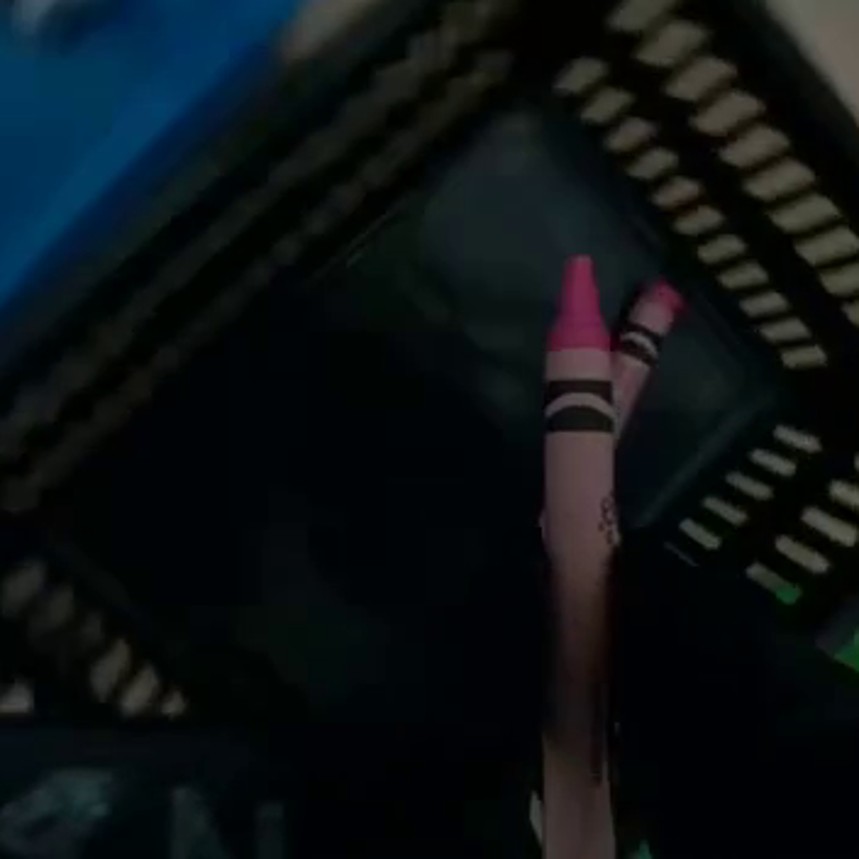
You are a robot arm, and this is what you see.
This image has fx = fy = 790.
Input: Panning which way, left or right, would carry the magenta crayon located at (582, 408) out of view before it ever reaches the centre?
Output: left
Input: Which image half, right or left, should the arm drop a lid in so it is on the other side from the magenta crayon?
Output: left
